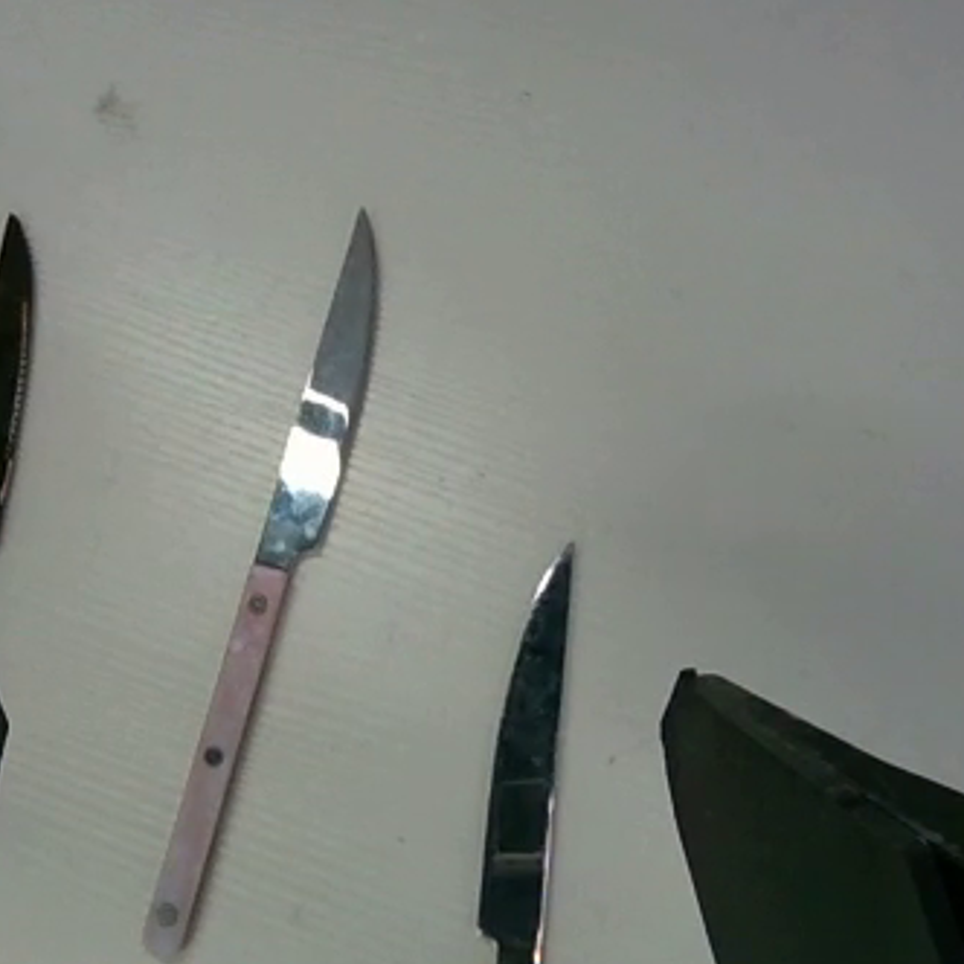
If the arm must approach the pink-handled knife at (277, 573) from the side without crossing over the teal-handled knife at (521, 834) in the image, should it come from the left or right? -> left
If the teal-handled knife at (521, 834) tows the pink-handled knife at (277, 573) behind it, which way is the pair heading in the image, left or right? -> right
